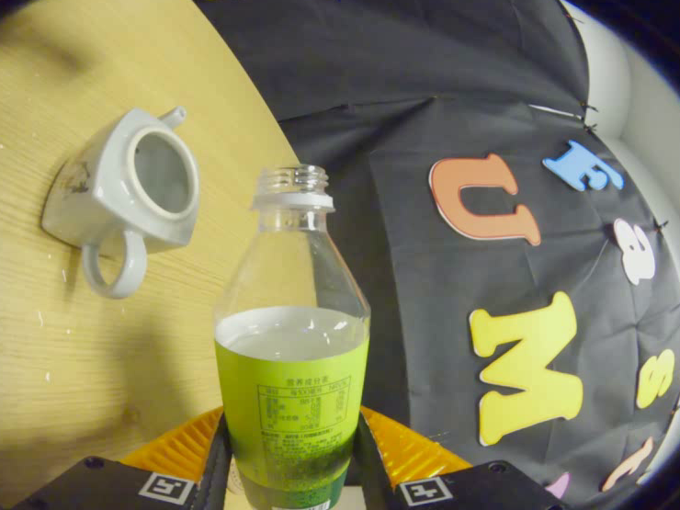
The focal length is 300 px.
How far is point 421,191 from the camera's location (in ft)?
2.337

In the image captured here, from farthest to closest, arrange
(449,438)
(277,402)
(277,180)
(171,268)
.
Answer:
(449,438) → (171,268) → (277,180) → (277,402)

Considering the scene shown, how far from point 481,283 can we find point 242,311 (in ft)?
2.260

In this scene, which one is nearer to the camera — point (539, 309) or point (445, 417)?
point (445, 417)

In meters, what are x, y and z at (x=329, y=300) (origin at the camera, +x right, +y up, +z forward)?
(-0.003, -0.016, 0.097)

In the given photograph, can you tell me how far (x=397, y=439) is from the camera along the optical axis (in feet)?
0.312

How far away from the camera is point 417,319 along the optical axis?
63.7 cm

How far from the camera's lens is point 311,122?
0.727 meters

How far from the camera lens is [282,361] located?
85mm

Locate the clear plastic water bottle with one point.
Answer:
(290,340)

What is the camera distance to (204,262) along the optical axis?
0.808ft

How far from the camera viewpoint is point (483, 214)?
0.717m

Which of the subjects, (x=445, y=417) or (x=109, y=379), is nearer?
(x=109, y=379)

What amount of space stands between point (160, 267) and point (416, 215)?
63.1cm

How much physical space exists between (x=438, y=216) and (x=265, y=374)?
2.299 ft

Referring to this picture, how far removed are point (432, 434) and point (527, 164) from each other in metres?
0.795

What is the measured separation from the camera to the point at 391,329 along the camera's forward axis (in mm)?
632

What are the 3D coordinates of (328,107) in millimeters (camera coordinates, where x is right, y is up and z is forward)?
(-12, 452, 723)
